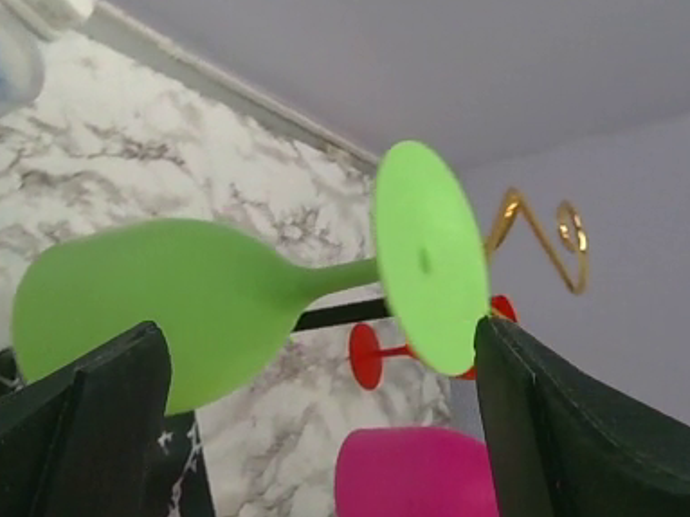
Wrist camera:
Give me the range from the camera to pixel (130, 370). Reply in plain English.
The range from the camera to pixel (130, 370) is 12.2 centimetres.
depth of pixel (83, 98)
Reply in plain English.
Pixel (83, 98) has a depth from the camera of 50.0 centimetres.
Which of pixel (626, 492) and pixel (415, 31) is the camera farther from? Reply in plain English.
Of pixel (626, 492) and pixel (415, 31), the one farther from the camera is pixel (415, 31).
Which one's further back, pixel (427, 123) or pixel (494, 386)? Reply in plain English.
For pixel (427, 123) versus pixel (494, 386), the deeper object is pixel (427, 123).
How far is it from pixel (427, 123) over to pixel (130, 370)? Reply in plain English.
The direct distance between pixel (427, 123) and pixel (130, 370) works out to 79.0 centimetres.
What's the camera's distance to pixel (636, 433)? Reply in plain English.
In camera coordinates, pixel (636, 433) has a depth of 8.4 centimetres.
